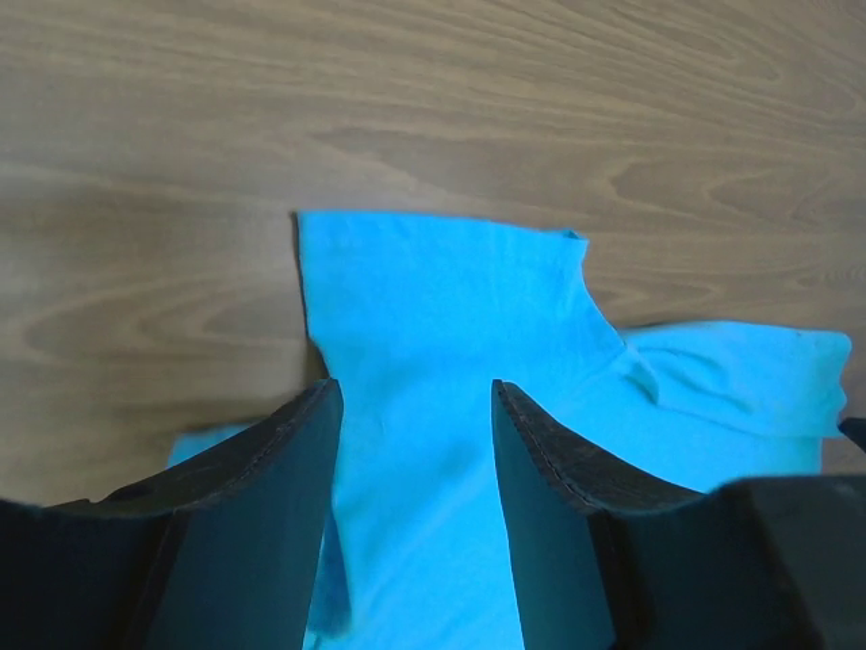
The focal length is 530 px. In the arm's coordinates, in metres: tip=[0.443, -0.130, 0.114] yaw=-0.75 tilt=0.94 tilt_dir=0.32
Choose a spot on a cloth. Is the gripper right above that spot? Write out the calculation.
Cloth: at (430, 308)
Spot straight below the gripper: (301, 351)
Offset right in the image ~ 0.064 m
Offset up in the image ~ 0.016 m
Image right, in the arm's axes = (cos(yaw), sin(yaw)) = (cos(-0.75), sin(-0.75)) = (0.732, -0.682)
Image up, in the arm's axes = (-sin(yaw), cos(yaw)) = (0.682, 0.732)
Move = offset right * image right + offset up * image up = 0.064 * (0.732, -0.682) + 0.016 * (0.682, 0.732) = (0.058, -0.032) m
New position = tip + move = (0.443, -0.130) + (0.058, -0.032) = (0.501, -0.162) m
Distance to move = sqrt(0.058**2 + (-0.032)**2) = 0.066 m
Lined up (within 0.02 m)? 0.066 >= 0.02, so no
